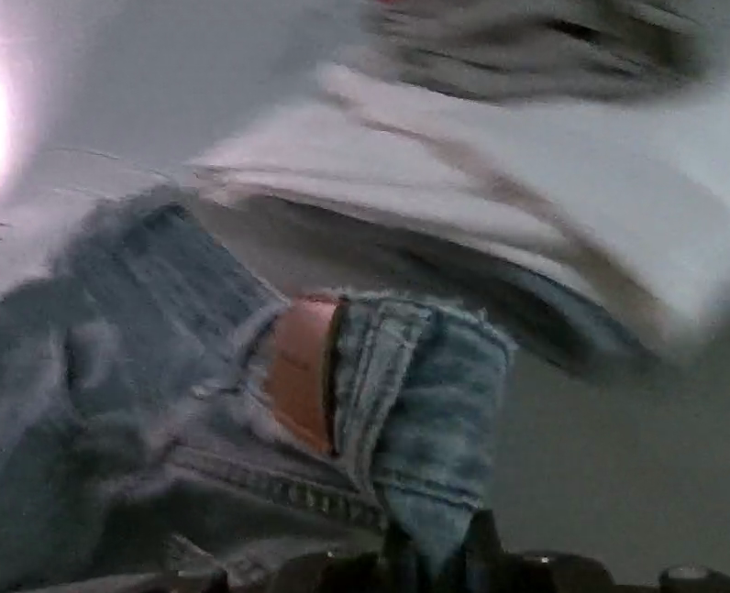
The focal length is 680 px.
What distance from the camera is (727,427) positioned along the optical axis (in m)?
0.24

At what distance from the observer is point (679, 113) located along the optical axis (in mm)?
251

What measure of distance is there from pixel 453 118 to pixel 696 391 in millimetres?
168

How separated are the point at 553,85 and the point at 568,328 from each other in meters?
0.11

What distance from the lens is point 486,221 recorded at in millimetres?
279

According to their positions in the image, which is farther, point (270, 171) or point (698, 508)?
point (270, 171)

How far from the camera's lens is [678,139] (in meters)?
0.24

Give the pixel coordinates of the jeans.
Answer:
[178, 380]

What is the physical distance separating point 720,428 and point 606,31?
0.18 metres

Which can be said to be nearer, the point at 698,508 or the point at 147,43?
the point at 698,508

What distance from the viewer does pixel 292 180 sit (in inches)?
14.45

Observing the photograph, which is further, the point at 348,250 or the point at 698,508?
the point at 348,250

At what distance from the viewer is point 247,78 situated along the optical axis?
59.7cm

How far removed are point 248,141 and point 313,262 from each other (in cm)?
8.7

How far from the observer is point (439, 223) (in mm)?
297

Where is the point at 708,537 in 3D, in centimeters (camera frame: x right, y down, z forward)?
(11.7, 8.2, 20.3)

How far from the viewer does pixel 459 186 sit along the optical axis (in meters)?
0.30

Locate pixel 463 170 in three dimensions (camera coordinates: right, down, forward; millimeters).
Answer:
(43, -57, 301)
